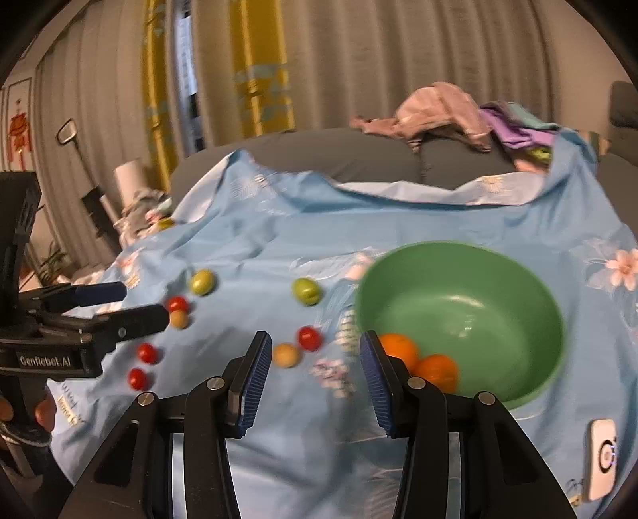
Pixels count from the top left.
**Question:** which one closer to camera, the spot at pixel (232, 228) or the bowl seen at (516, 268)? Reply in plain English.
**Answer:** The spot at pixel (232, 228) and the bowl seen at (516, 268) differ in depth, and the closer of them is the bowl seen at (516, 268).

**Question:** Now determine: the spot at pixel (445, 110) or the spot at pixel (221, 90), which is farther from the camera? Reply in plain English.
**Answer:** Measured from the camera, the farther of the spot at pixel (445, 110) and the spot at pixel (221, 90) is the spot at pixel (221, 90).

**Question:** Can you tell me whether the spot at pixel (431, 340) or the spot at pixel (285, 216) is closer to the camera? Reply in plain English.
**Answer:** In the comparison between the spot at pixel (431, 340) and the spot at pixel (285, 216), the closer to the camera is the spot at pixel (431, 340).

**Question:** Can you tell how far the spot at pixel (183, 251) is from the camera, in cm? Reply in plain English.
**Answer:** Measured from the camera, the spot at pixel (183, 251) is 48.6 centimetres away.

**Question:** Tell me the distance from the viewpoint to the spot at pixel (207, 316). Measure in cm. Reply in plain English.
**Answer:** The camera sees the spot at pixel (207, 316) at a depth of 32.0 centimetres.

